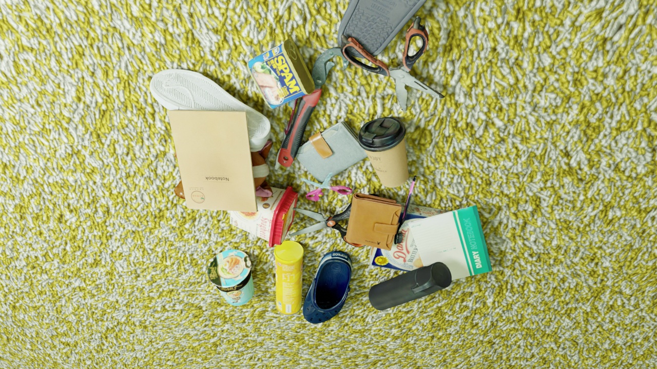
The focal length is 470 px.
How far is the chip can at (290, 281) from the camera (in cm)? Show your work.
Edge pixels: (288, 240), (288, 314)
Physical span parallel to the image plane ~ 18.8 cm
Apparent span = 314 - 240 = 74 px
Distance from the camera = focal length * physical span / apparent span = 470 * 18.8 / 74 = 119.4 cm
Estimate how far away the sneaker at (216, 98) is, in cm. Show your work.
Edge pixels: (153, 76), (270, 134)
Physical span parallel to the image plane ~ 25.3 cm
Apparent span = sqrt((270 - 153)**2 + (134 - 76)**2) = 131 px
Distance from the camera = focal length * physical span / apparent span = 470 * 25.3 / 131 = 90.8 cm
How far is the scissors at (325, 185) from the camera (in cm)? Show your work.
Edge pixels: (305, 196), (350, 187)
Physical span parallel to the image plane ~ 9.8 cm
Apparent span = sqrt((350 - 305)**2 + (196 - 187)**2) = 46 px
Distance from the camera = focal length * physical span / apparent span = 470 * 9.8 / 46 = 100.1 cm
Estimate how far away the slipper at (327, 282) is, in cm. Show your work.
Edge pixels: (344, 252), (315, 323)
Physical span parallel to the image plane ~ 19.7 cm
Apparent span = sqrt((344 - 315)**2 + (323 - 252)**2) = 77 px
Distance from the camera = focal length * physical span / apparent span = 470 * 19.7 / 77 = 120.2 cm
